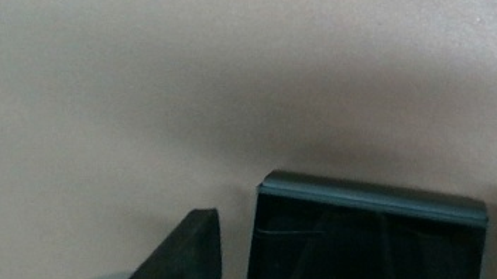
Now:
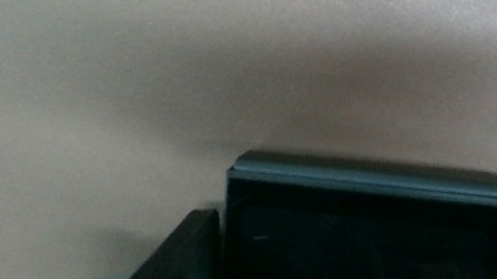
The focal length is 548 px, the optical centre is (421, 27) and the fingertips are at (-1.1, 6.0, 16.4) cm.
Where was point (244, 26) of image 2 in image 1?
[251, 46]
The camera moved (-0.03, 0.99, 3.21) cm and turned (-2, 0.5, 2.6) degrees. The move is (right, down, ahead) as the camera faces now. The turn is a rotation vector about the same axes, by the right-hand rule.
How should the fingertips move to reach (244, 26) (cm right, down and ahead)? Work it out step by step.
Match in image 1: (251, 46)
Lens distortion: small
Corrected for the turn = (251, 46) rotated by (2, -0.5, -2.6) degrees = (246, 35)
Disparity in y = 35 - 26 = 9 px, too small to triangulate
Estimated depth ~ 15.3 cm
Right of the camera = (x - centre x) * depth / focal length = (244 - 421) * 15.3 / 548 = -4.9 cm
Down from the camera = (y - centre y) * depth / focal length = (26 - 27) * 15.3 / 548 = 0.0 cm
Offset = (right, down, depth) - fingertips = (-4.9, 0.0, 15.3) - (-1.1, 6.0, 16.4) = (-3.8, -6.0, -1.1) cm
Would the fingertips close on that exact spot? no
